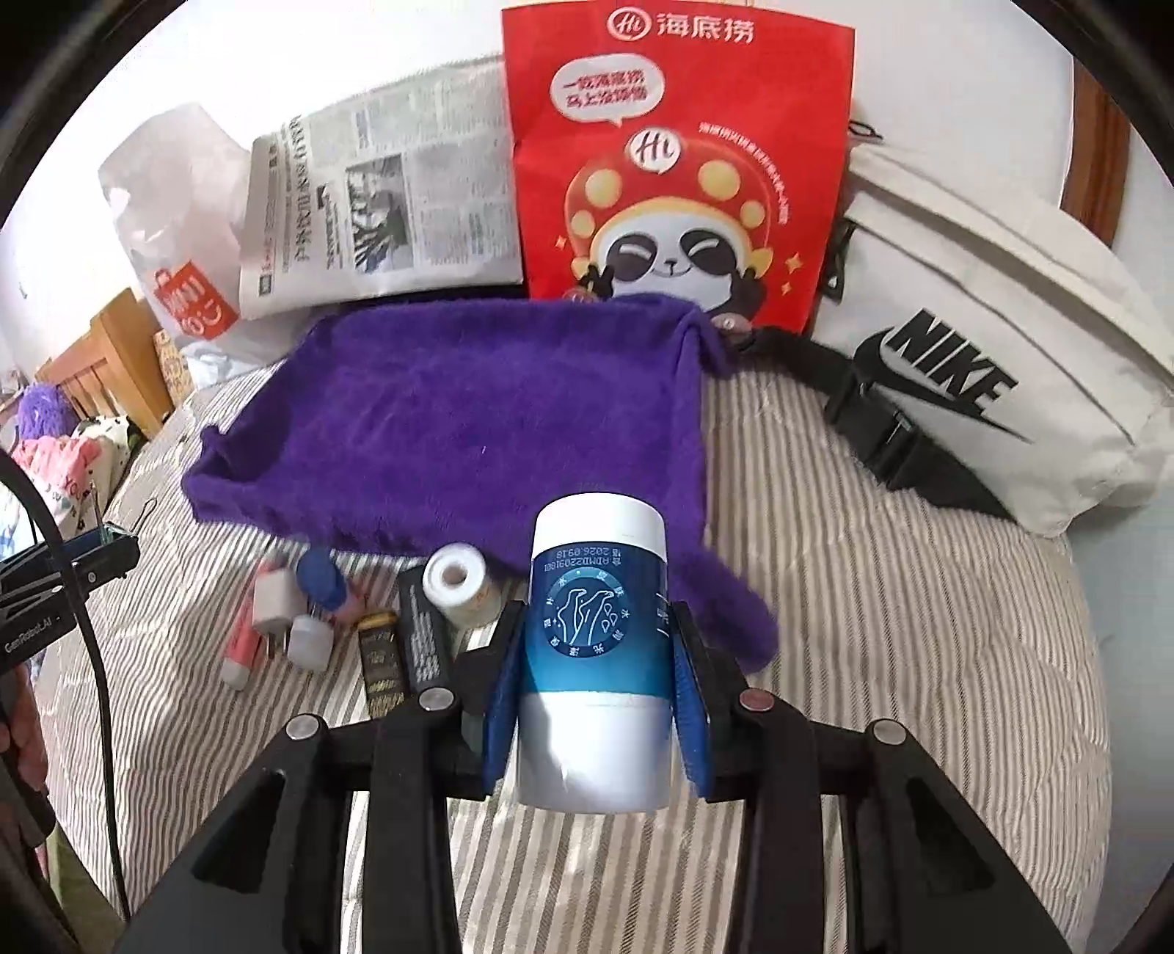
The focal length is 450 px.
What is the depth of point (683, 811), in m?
0.147
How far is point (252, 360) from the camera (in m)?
0.363
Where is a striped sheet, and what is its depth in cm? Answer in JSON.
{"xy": [947, 624], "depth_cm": 18.5}
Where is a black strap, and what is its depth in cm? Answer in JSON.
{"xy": [890, 445], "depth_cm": 23.3}
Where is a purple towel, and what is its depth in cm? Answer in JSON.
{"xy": [413, 428], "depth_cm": 28.5}
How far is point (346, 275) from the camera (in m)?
0.322
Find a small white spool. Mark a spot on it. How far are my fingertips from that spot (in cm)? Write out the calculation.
Where the fingertips would meet: at (600, 623), depth ≈ 12.9 cm
Small white spool: at (458, 584), depth ≈ 19.3 cm
Forward = object depth - fingertip depth = 19.3 - 12.9 = 6.4 cm
Right of the fingertips ≈ -6.3 cm
Down from the fingertips ≈ 0.2 cm
Total distance = sqrt(forward^2 + right^2 + down^2) = sqrt(6.4^2 + (-6.3)^2 + 0.2^2) = 9.0 cm
